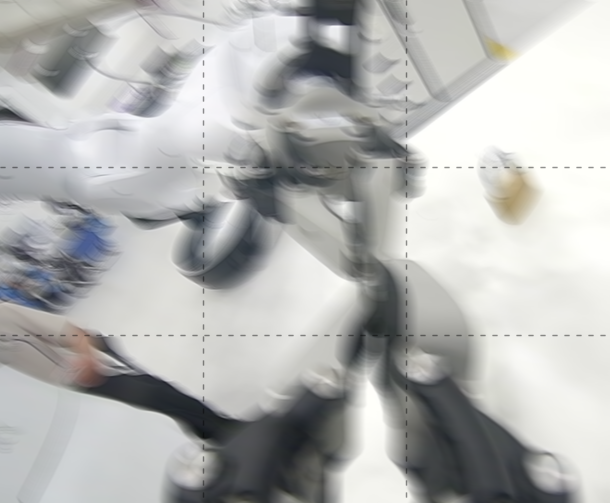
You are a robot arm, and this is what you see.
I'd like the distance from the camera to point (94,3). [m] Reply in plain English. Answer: Relative to the camera, point (94,3) sits at a depth of 5.61 metres.
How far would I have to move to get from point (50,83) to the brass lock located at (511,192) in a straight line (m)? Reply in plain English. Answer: In the real scene, point (50,83) and the brass lock located at (511,192) are separated by 6.73 metres, point to point.
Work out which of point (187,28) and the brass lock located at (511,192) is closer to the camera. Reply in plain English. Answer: Comparing how far point (187,28) and the brass lock located at (511,192) are from the camera, the nearer is the brass lock located at (511,192).
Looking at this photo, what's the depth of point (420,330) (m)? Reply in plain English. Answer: Seen from the camera, point (420,330) lies at a depth of 0.09 metres.
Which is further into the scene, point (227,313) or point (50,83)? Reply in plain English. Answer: Of point (227,313) and point (50,83), the one sitting further away is point (50,83).
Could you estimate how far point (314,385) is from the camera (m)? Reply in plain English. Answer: The range from the camera to point (314,385) is 0.08 metres.
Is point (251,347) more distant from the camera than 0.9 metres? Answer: yep
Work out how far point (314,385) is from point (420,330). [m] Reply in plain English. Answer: The distance separating point (314,385) and point (420,330) is roughly 0.03 metres.
